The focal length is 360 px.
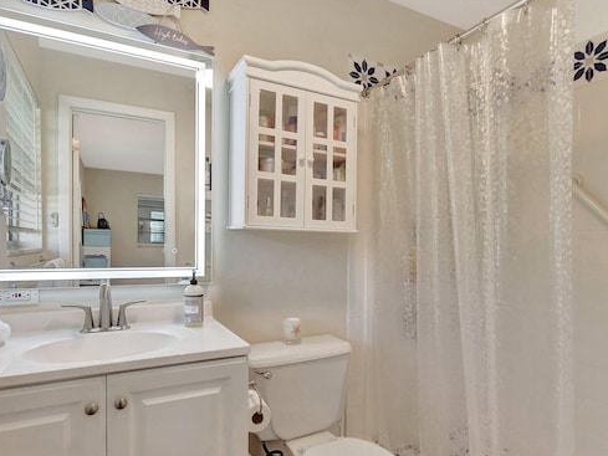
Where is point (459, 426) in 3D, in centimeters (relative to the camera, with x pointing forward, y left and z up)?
(145, -63, -81)

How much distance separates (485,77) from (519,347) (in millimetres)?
944

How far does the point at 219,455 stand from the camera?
1.07 metres

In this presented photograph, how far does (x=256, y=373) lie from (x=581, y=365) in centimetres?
148

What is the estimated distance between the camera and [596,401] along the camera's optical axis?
160 centimetres

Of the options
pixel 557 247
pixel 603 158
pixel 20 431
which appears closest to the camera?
pixel 20 431

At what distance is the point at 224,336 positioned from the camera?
1.23m

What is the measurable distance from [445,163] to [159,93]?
121cm

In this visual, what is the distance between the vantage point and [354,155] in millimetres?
1685

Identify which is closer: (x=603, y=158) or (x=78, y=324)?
(x=78, y=324)

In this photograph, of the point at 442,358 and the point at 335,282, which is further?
the point at 335,282

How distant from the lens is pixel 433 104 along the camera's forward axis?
4.89ft

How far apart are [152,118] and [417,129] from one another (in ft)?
3.66

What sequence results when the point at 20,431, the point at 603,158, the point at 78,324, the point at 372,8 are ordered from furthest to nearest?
the point at 372,8 > the point at 603,158 > the point at 78,324 > the point at 20,431

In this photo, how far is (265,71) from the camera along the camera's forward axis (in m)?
1.48

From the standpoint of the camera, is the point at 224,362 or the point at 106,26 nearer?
the point at 224,362

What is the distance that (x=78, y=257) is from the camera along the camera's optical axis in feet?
4.46

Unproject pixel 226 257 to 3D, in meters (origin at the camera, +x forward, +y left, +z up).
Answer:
(1.58, 0.34, -0.13)

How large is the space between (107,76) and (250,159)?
2.13ft

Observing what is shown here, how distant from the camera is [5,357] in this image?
985mm

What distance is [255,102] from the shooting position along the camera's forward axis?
1.47 meters

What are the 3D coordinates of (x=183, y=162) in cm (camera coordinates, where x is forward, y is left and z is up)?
(154, 52, 28)

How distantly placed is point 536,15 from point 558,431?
1305mm
